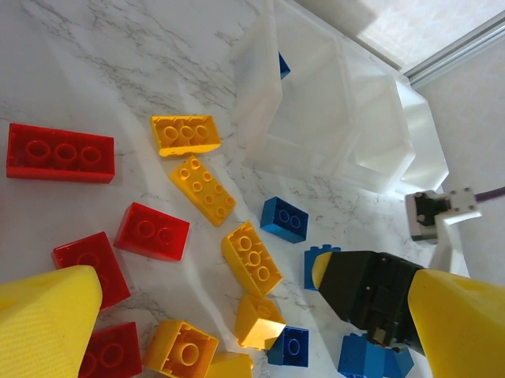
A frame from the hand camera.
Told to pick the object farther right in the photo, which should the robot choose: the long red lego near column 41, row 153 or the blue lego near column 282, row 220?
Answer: the blue lego
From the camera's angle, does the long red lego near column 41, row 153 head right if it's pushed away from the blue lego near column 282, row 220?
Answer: no
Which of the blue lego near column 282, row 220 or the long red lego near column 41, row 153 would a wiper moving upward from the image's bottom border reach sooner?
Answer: the blue lego
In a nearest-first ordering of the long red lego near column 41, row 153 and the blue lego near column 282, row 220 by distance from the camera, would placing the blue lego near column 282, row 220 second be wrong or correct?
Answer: correct
